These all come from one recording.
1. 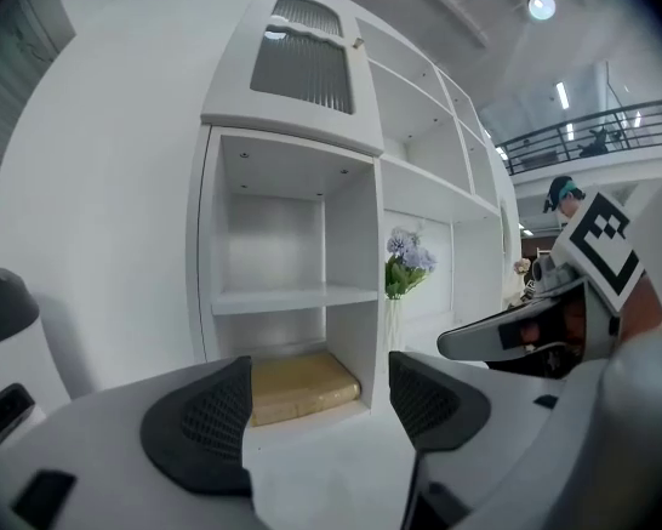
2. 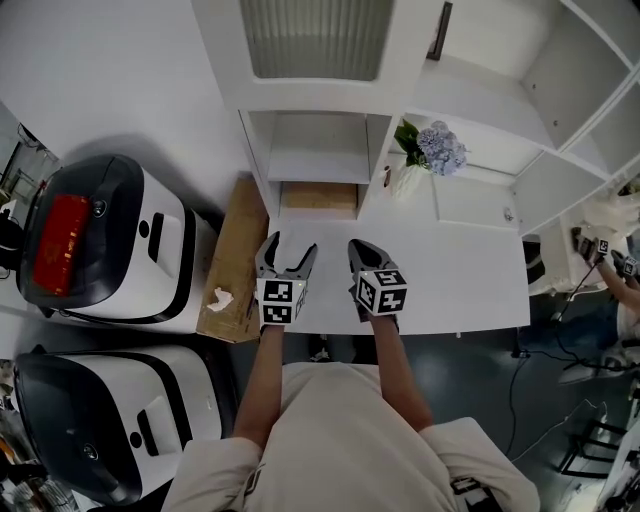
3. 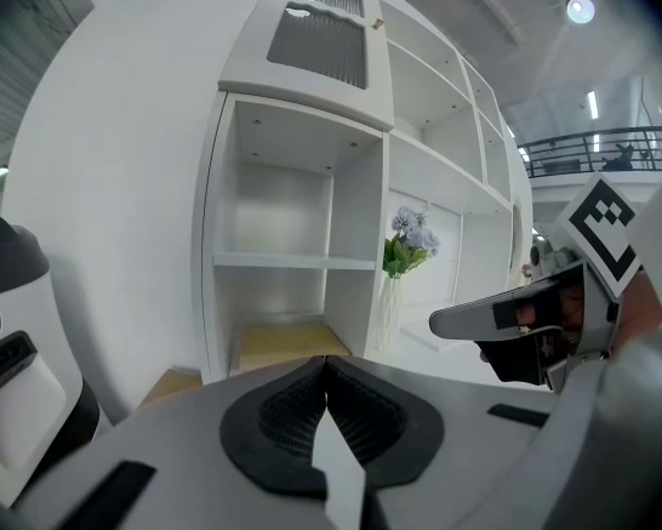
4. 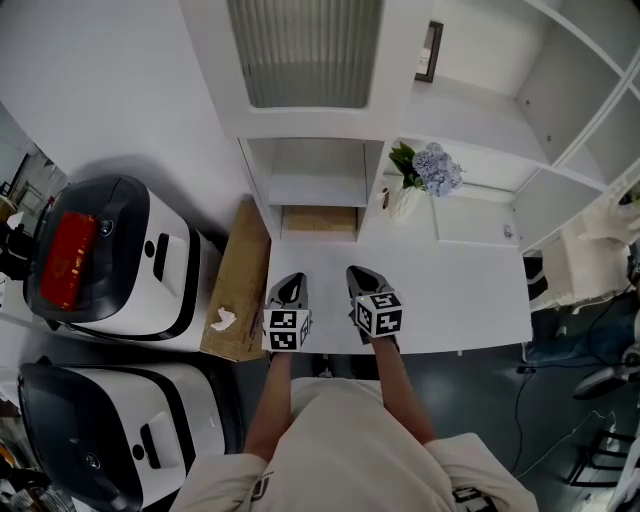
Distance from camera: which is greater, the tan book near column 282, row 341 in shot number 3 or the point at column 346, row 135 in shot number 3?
The tan book near column 282, row 341 in shot number 3
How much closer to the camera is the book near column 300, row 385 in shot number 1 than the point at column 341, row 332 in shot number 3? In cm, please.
8.6 centimeters
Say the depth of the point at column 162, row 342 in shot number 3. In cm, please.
Approximately 36.5 centimeters
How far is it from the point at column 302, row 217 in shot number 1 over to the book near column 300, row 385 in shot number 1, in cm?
Approximately 42.0 centimeters
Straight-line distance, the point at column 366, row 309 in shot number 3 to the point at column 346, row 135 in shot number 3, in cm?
Approximately 32.5 centimeters
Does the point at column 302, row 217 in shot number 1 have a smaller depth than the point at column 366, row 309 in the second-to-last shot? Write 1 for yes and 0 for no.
0
